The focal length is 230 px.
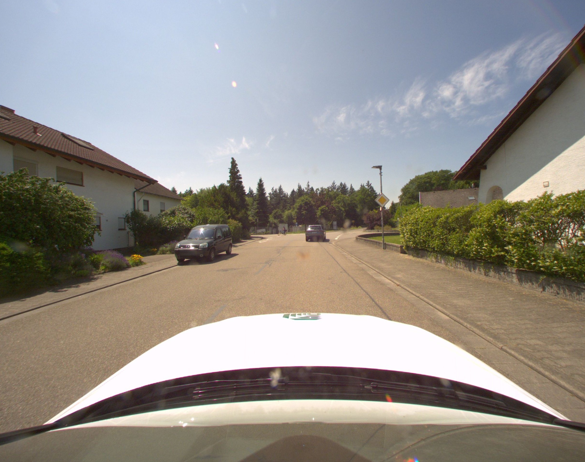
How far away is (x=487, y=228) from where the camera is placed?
220 inches

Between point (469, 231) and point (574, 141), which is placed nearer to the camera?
point (469, 231)

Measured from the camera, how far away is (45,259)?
21.8ft

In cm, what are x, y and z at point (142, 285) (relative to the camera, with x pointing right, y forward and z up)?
(-424, 679, -152)

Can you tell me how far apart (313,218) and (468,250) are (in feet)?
179

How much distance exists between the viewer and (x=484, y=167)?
10.5 metres

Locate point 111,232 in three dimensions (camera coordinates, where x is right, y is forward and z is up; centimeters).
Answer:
(-1220, 1612, -11)

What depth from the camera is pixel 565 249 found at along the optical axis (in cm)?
392

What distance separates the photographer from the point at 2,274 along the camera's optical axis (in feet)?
18.7

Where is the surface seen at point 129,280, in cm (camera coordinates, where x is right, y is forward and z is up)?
(-515, 756, -155)

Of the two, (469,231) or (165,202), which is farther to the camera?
(165,202)

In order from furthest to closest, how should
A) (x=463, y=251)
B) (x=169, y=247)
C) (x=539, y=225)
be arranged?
1. (x=169, y=247)
2. (x=463, y=251)
3. (x=539, y=225)

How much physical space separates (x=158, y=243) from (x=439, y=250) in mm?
17562

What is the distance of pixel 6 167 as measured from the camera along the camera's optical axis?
1004 centimetres

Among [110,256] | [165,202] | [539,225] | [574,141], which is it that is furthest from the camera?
[165,202]

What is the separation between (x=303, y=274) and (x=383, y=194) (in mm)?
8380

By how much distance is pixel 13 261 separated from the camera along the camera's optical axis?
5.97m

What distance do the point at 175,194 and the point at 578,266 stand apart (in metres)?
37.7

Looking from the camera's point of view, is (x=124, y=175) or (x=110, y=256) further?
(x=124, y=175)

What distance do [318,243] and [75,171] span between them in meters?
16.8

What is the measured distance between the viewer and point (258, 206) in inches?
2243

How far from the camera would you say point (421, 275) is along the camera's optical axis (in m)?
6.52

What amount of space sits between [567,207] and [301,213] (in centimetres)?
5688
